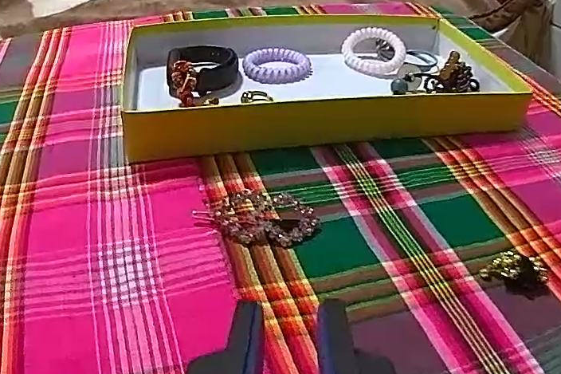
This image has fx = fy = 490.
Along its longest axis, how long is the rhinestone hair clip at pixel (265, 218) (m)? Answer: Roughly 0.061 meters.
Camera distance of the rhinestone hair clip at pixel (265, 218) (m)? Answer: Roughly 0.247 meters.
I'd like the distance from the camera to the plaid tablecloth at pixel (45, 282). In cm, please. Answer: Roughly 20.3 centimeters.
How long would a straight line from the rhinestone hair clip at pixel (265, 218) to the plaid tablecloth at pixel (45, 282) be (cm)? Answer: Roughly 11.3 centimeters.
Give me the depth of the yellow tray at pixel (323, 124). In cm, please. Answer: Roughly 29.6 centimeters.
